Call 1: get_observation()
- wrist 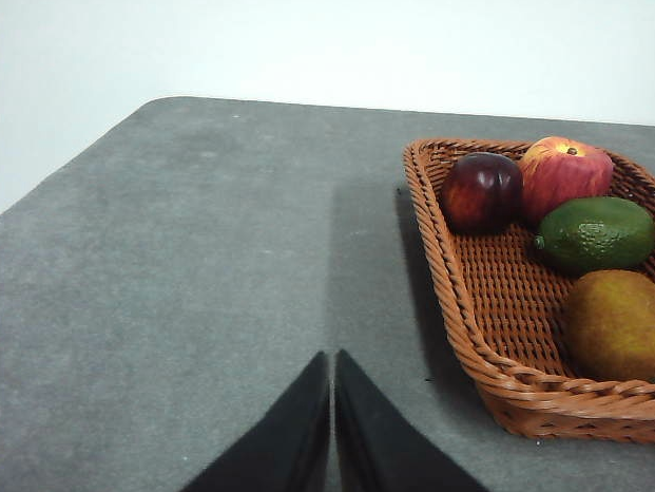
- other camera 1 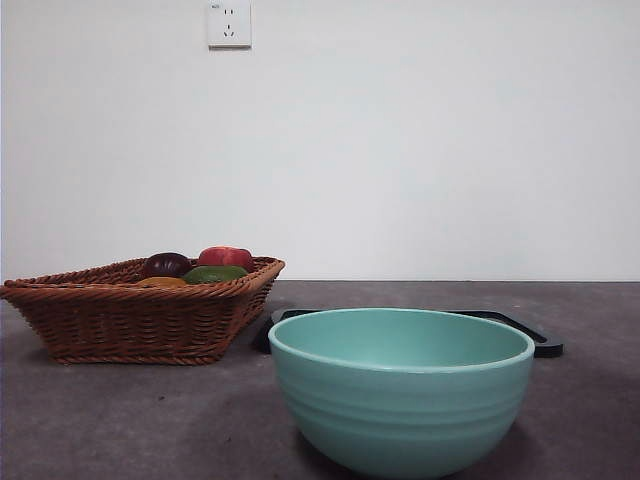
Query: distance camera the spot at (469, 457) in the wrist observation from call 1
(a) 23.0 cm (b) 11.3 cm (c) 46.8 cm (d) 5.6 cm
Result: a
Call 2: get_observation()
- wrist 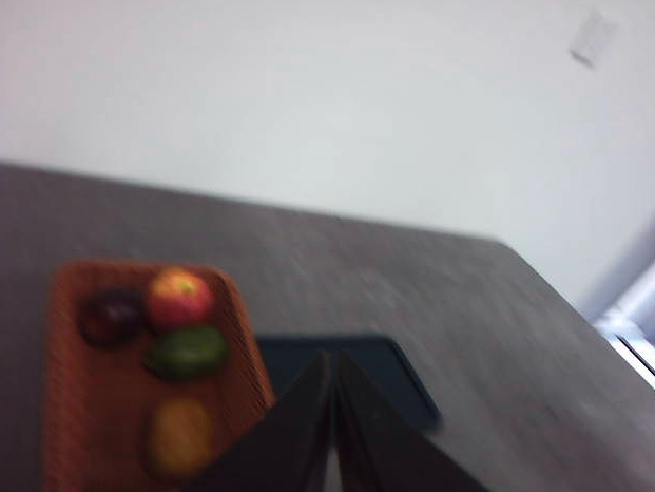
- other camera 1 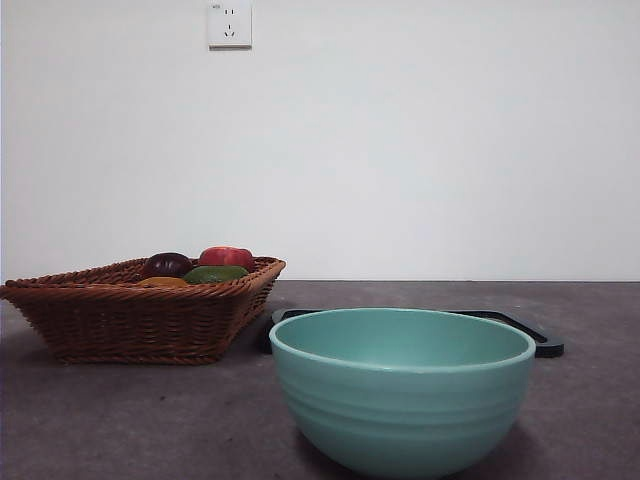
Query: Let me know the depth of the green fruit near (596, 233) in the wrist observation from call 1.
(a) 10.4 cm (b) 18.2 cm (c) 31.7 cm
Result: c
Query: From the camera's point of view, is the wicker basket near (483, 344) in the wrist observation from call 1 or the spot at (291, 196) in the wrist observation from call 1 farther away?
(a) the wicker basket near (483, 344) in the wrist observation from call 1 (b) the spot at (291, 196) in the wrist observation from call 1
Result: b
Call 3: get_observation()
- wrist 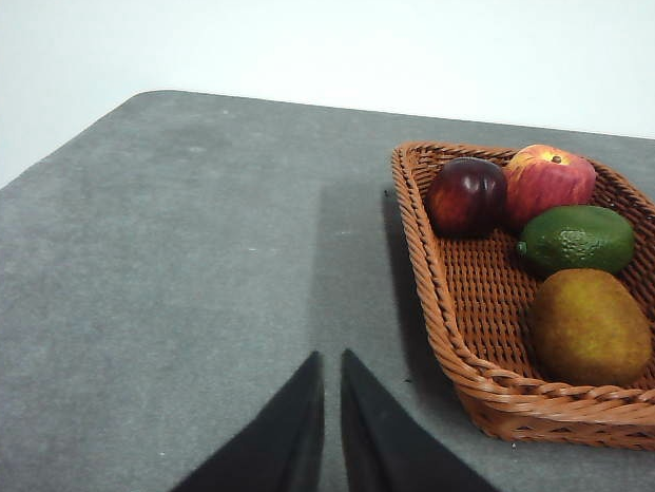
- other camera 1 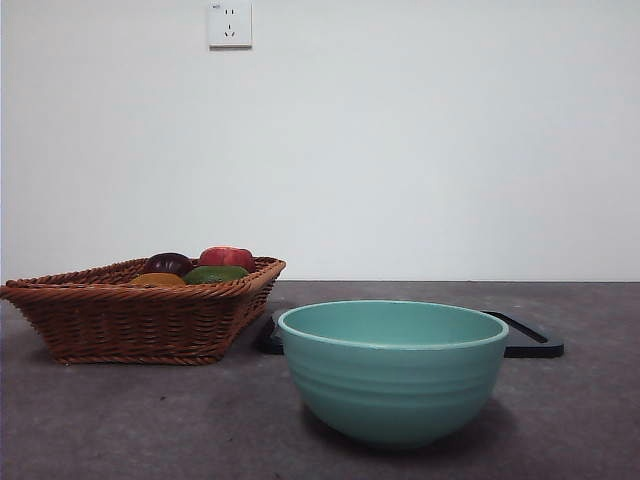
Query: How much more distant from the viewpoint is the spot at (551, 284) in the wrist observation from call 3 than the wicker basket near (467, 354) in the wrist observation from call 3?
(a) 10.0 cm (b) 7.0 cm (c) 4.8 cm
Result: b
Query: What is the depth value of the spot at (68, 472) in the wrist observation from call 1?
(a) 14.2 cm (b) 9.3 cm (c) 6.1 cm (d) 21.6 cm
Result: d
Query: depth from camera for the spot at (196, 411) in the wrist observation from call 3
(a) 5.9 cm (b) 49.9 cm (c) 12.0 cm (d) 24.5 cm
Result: d
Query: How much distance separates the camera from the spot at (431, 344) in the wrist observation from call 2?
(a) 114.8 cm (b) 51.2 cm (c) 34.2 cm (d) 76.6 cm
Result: d
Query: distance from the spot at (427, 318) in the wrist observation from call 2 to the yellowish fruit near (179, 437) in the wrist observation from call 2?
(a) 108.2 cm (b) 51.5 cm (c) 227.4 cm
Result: b
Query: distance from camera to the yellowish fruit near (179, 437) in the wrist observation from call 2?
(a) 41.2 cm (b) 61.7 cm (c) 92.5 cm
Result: a
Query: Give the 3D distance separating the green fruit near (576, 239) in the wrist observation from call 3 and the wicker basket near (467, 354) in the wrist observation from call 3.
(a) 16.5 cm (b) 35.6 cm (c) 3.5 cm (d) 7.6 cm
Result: a
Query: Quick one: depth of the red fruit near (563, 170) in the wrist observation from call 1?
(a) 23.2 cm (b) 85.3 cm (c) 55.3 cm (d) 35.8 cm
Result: d
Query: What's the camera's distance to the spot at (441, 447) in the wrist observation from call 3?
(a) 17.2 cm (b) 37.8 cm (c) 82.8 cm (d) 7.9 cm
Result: d
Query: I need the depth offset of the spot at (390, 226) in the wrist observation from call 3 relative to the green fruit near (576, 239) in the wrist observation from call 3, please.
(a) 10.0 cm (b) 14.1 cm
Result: a
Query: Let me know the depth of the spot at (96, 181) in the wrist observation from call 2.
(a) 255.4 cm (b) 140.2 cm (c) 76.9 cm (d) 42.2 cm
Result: c
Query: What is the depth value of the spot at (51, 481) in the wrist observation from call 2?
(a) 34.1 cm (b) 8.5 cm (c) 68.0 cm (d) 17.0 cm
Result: a
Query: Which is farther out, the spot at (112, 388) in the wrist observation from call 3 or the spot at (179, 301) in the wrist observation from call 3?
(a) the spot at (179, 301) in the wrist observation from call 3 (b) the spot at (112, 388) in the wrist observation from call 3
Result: a
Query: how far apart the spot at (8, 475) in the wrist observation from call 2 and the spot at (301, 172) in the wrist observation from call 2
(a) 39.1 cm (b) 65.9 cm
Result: b
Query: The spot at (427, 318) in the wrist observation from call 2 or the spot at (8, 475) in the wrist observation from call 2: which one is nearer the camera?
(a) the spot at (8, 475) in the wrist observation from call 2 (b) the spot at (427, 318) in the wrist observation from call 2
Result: a
